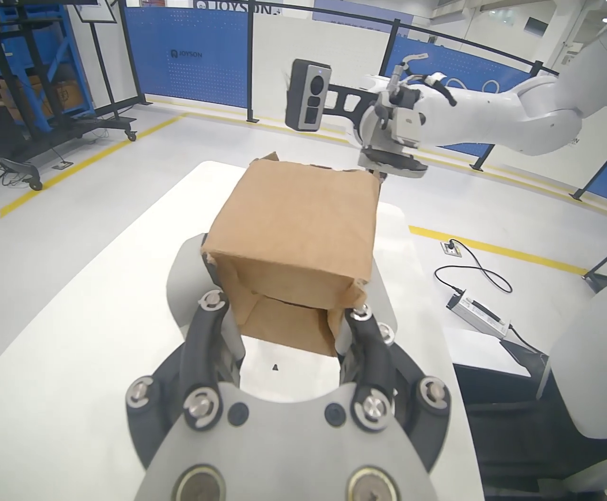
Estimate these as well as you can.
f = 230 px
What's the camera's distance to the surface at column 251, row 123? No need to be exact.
Approximately 282 centimeters
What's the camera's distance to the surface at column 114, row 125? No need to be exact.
Approximately 200 centimeters
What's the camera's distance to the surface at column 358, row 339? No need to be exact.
Approximately 8 centimeters
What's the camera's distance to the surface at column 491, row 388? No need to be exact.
Approximately 57 centimeters
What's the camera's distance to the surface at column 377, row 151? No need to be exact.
Approximately 24 centimeters
